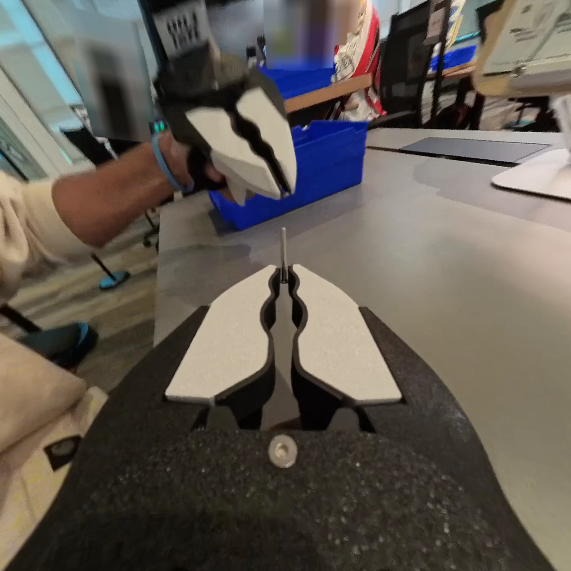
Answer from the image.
- the surface at (58, 66) distance to camera: 3.45 m
- the surface at (128, 1) z-depth: 3.63 m
- depth to the surface at (275, 561): 0.04 m
- lens-to-surface at (244, 338) distance: 0.08 m
- estimated 3D distance, the surface at (45, 138) to the surface at (244, 338): 5.62 m
- depth of the surface at (510, 72): 0.28 m
- the surface at (45, 138) camera distance: 3.68 m
- the surface at (343, 273) depth from viewpoint: 0.28 m
